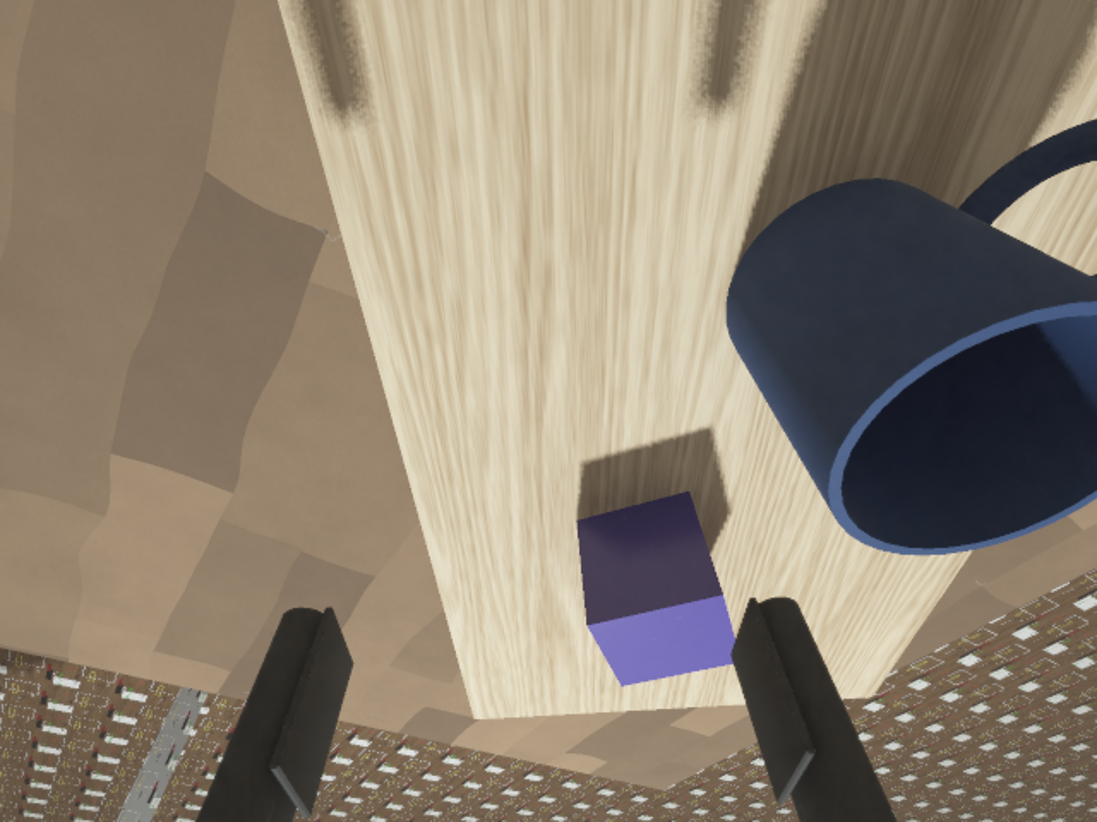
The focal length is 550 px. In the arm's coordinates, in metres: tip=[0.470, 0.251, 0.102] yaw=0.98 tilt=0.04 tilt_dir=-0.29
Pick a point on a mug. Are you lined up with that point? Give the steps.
Mug: at (900, 312)
Where the gripper would land: (534, 354)
Offset right in the picture ≈ 0.081 m
Offset up in the picture ≈ 0.052 m
Picture right, in the arm's axes = (cos(yaw), sin(yaw)) = (cos(0.98), sin(0.98)) = (0.557, 0.830)
Picture up, in the arm's axes = (-sin(yaw), cos(yaw)) = (-0.830, 0.557)
Move = offset right × picture right + offset up × picture up = 0.081 × (0.557, 0.830) + 0.052 × (-0.830, 0.557) = (0.002, 0.096) m
New position = tip + move = (0.470, 0.251) + (0.002, 0.096) = (0.472, 0.347) m
Length of the move = √(0.002² + 0.096²) = 0.096 m
Lined up (within 0.02 m)? 0.096 ≥ 0.02, so no
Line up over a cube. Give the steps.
Cube: at (653, 591)
Where the gripper would land: (534, 354)
Offset right in the picture ≈ 0.045 m
Offset up in the picture ≈ -0.084 m
Picture right, in the arm's axes = (cos(yaw), sin(yaw)) = (cos(0.98), sin(0.98)) = (0.557, 0.830)
Picture up, in the arm's axes = (-sin(yaw), cos(yaw)) = (-0.830, 0.557)
Move = offset right × picture right + offset up × picture up = 0.045 × (0.557, 0.830) + (-0.084) × (-0.830, 0.557) = (0.095, -0.009) m
New position = tip + move = (0.470, 0.251) + (0.095, -0.009) = (0.565, 0.242) m
Length of the move = √(0.095² + (-0.009)²) = 0.095 m
Lined up already (within 0.02 m)? 0.095 ≥ 0.02, so no
